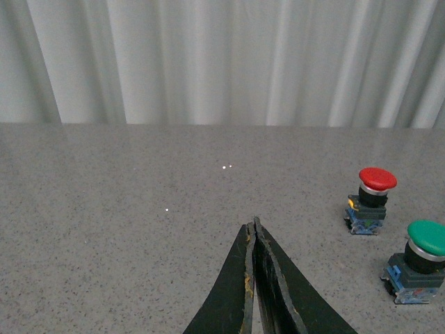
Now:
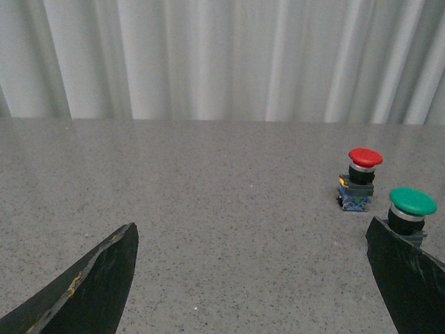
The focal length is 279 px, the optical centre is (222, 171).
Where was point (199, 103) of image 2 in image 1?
[196, 107]
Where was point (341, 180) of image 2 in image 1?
[350, 202]
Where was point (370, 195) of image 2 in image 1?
[382, 218]
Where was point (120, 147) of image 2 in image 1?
[112, 158]
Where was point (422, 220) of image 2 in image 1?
[443, 260]
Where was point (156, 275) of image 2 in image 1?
[147, 319]
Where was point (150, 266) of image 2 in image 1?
[141, 306]
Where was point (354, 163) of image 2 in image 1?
[365, 185]
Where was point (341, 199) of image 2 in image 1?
[350, 221]
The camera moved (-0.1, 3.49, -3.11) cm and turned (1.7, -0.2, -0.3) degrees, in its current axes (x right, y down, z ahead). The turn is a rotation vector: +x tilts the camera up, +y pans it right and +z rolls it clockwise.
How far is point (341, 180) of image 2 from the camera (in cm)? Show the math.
Same point in image 1: (350, 202)
Lens distortion: small
With the camera's turn undone = (350, 202) rotated by (-1.7, 0.2, 0.3) degrees = (351, 211)
Parallax in y = 211 - 180 = 31 px
Pixels from centre = 211 - 171 = 40 px
Depth = (focal length * move down - pixels from centre * move ahead) / parallax = (279 * 3.49 - 40 * (-3.11)) / 31 = (973.71 - (-124.4)) / 31 = 1098.11 / 31 = 35.4 cm
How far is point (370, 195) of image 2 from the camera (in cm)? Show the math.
Same point in image 1: (382, 218)
Lens distortion: small
With the camera's turn undone = (382, 218) rotated by (-1.7, 0.2, 0.3) degrees = (384, 228)
Parallax in y = 228 - 195 = 33 px
Pixels from centre = 228 - 171 = 57 px
Depth = (focal length * move down - pixels from centre * move ahead) / parallax = (279 * 3.49 - 57 * (-3.11)) / 33 = (973.71 - (-177.27)) / 33 = 1150.98 / 33 = 34.9 cm
